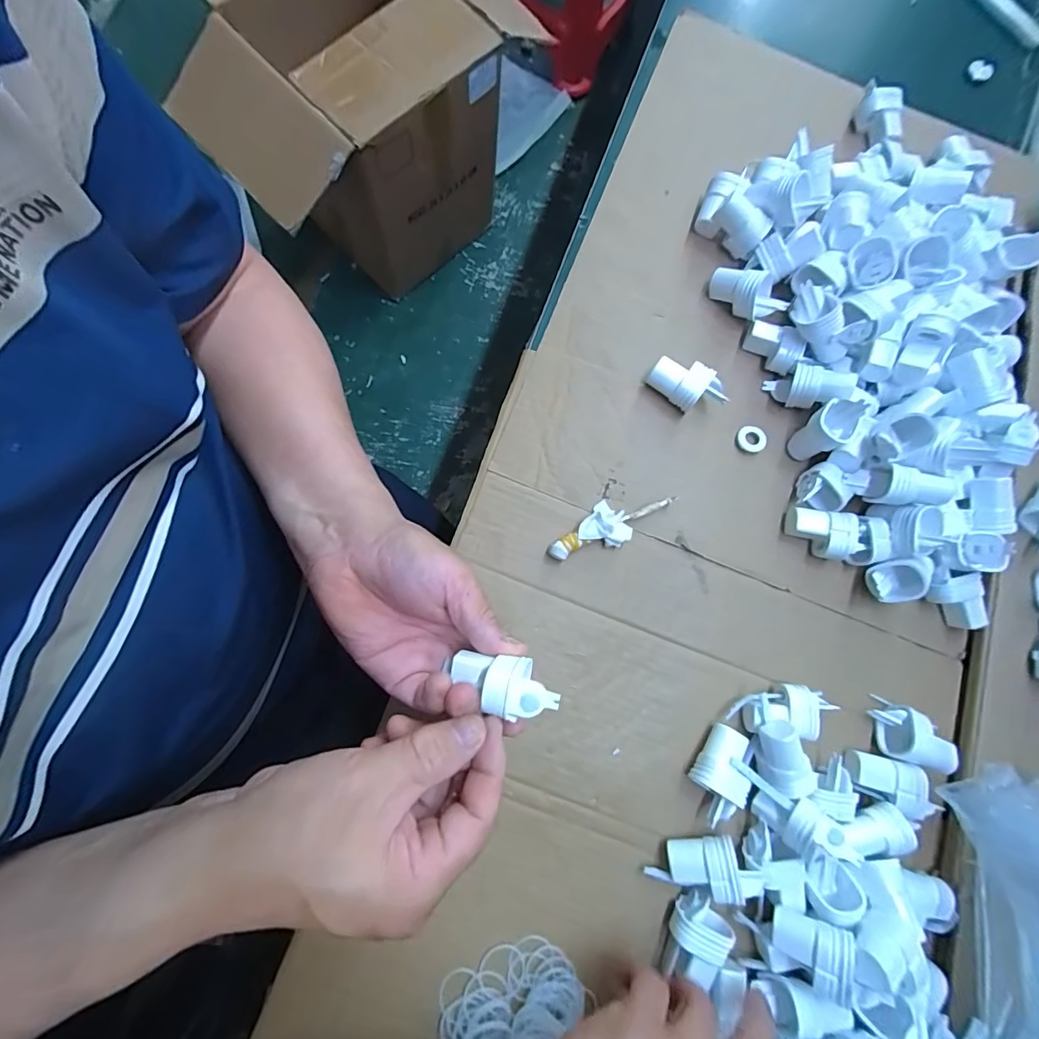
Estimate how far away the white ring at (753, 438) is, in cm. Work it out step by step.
Edge pixels: (734, 440), (767, 440)
Real span ≈ 2.7 cm
Span in the image = 767 − 734 = 33 px
Focal length ≈ 480 px
Distance from the camera = focal length × real span / span in the image = 480 × 2.7 / 33 = 39.3 cm
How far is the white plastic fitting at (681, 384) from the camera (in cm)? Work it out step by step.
Edge pixels: (663, 356), (724, 402)
Real span ≈ 6.2 cm
Span in the image = √((724 − 663)² + (402 − 356)²) = 76 px
Distance from the camera = focal length × real span / span in the image = 480 × 6.2 / 76 = 39.2 cm
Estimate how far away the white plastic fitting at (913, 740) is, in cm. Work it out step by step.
Edge pixels: (872, 723), (958, 753)
Real span ≈ 6.7 cm
Span in the image = √((958 − 872)² + (753 − 723)²) = 91 px
Distance from the camera = focal length × real span / span in the image = 480 × 6.7 / 91 = 35.3 cm
